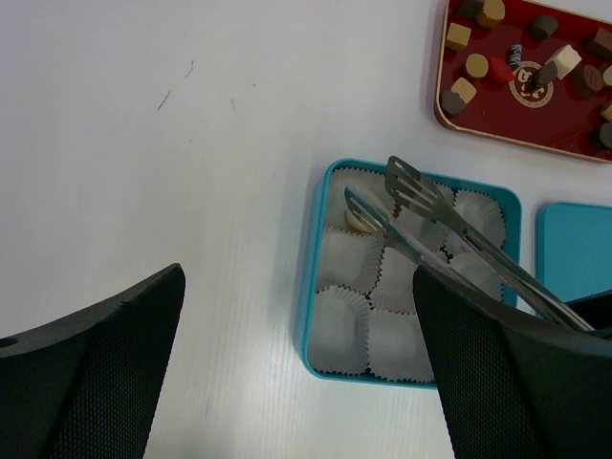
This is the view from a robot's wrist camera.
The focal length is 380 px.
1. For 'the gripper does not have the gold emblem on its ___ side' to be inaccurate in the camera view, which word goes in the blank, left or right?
right
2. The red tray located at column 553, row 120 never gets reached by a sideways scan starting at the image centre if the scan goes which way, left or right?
left
